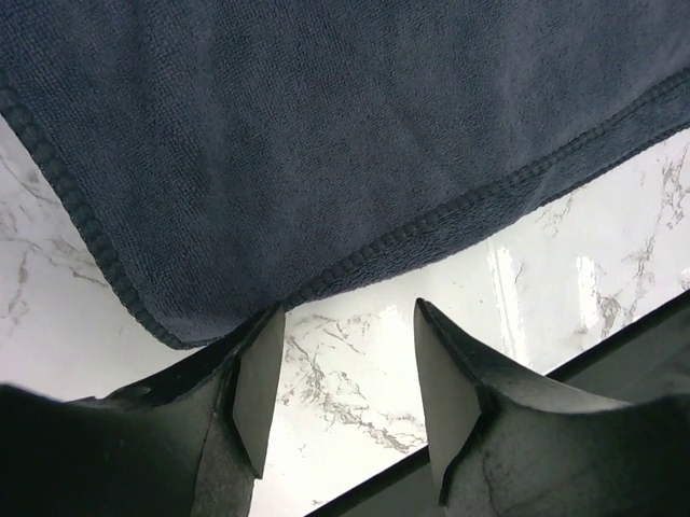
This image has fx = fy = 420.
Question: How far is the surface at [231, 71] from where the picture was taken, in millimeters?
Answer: 122

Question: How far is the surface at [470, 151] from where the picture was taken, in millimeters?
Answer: 162

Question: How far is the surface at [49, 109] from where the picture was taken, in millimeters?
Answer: 108

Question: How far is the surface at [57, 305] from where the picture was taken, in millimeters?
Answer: 139

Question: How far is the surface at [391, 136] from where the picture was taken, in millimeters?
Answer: 149

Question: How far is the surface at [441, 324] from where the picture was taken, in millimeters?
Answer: 118

